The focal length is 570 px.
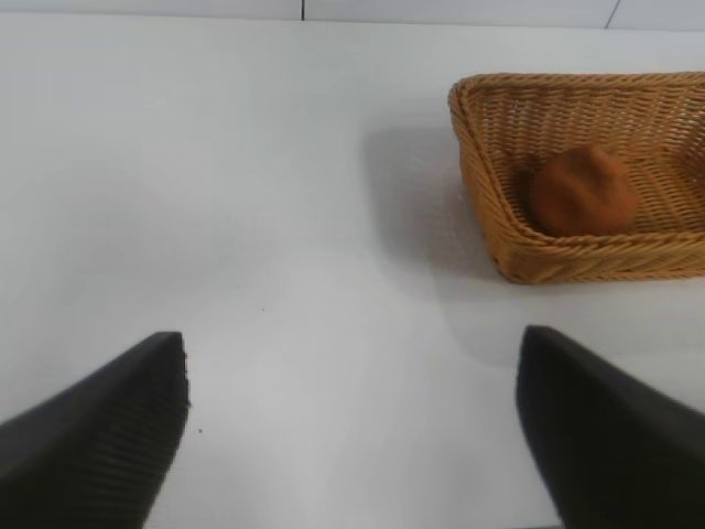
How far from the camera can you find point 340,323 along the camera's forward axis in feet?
1.36

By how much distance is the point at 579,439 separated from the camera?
0.10 meters

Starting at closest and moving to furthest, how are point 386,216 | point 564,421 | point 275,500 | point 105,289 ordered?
point 564,421 < point 275,500 < point 105,289 < point 386,216

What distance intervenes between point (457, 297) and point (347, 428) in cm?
13.4

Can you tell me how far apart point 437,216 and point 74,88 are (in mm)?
365

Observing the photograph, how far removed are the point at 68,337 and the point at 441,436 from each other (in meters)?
0.26

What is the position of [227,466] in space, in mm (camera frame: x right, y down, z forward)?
(-80, 134, 348)

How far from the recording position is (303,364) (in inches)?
15.45

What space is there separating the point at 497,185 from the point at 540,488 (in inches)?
7.96

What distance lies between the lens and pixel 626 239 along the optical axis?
0.39m

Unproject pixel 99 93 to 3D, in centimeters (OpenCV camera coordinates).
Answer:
(-24.6, -14.7, 54.6)

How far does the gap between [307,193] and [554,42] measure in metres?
0.40

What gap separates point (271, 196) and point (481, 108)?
0.20 m

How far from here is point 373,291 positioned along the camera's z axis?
43.4cm

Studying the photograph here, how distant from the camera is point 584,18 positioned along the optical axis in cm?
71.3

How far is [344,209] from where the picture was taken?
0.48 m

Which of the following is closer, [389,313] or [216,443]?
[216,443]

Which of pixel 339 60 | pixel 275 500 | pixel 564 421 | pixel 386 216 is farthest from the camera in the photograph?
pixel 339 60

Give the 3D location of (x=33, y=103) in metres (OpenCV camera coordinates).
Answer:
(-0.298, -0.132, 0.527)

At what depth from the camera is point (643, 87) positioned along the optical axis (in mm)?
506

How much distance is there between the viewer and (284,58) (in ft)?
2.00

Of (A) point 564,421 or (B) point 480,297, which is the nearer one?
(A) point 564,421

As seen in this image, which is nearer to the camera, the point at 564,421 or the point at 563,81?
the point at 564,421
